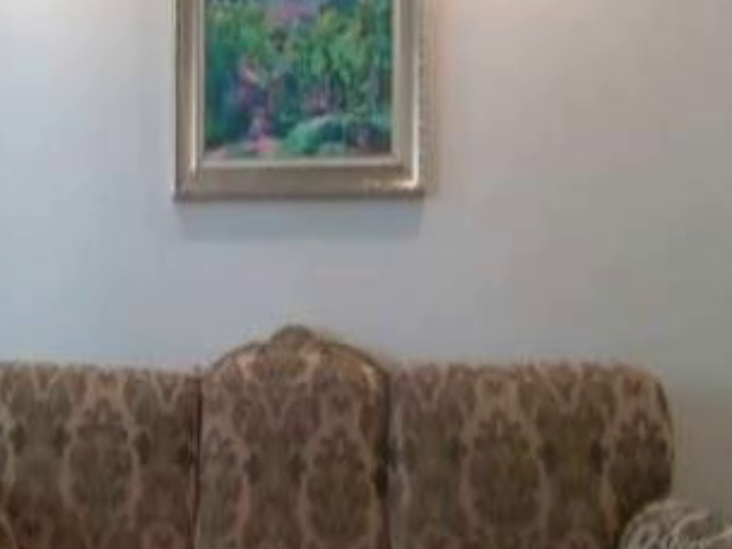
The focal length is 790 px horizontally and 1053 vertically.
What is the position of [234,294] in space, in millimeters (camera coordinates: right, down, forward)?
(-424, 47, 2466)

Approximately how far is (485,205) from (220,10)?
0.965 meters

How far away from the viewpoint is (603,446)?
2155 millimetres

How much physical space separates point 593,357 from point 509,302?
0.928 ft

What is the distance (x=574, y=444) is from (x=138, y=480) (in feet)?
3.868

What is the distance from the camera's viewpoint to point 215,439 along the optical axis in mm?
2136

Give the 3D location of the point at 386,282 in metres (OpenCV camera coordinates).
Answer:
(0.055, 0.021, 2.504)

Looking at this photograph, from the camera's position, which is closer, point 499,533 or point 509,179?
point 499,533

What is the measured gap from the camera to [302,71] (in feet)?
8.320

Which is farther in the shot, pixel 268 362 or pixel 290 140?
pixel 290 140

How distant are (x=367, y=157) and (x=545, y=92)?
57.5 cm

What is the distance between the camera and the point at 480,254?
253.0 centimetres

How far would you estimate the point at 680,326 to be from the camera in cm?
254.2

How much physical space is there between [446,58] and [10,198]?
1450mm

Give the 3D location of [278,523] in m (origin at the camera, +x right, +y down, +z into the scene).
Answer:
(-0.240, 0.504, 2.069)

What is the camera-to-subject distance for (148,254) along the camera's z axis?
2.457m

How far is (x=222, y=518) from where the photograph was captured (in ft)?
6.783

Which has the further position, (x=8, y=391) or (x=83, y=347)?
(x=83, y=347)

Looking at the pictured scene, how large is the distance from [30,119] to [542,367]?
5.596 feet

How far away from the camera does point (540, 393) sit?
2.193 meters

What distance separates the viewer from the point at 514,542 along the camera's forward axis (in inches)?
81.74
